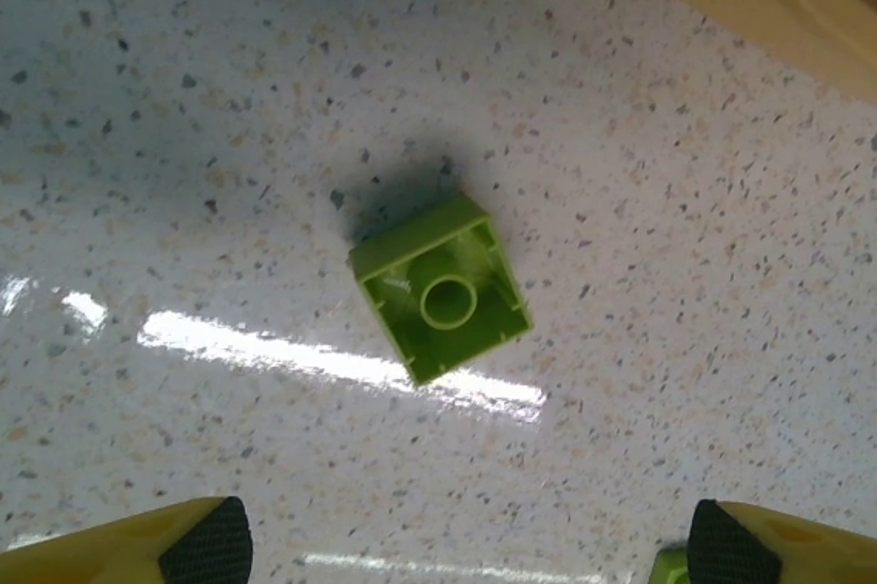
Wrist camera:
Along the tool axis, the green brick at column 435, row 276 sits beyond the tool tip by 0.053 m.
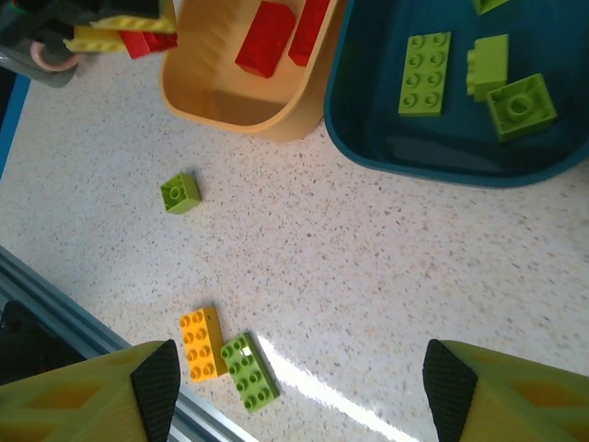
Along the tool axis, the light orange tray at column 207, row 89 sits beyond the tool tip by 0.326 m.
